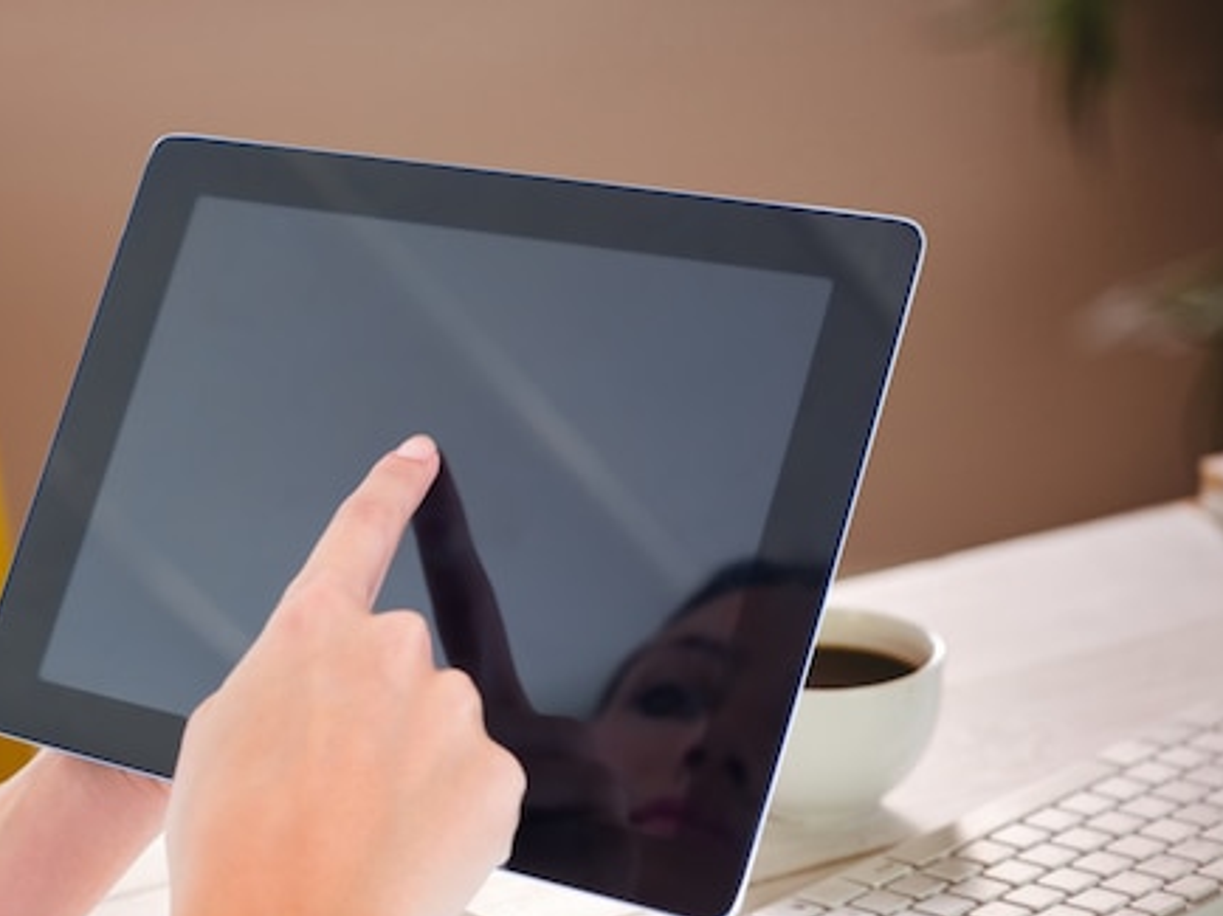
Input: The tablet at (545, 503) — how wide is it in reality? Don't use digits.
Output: twenty-one centimetres
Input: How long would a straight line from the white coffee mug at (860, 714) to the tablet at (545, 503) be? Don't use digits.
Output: twenty-four centimetres
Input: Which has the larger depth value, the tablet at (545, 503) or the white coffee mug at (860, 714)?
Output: the white coffee mug
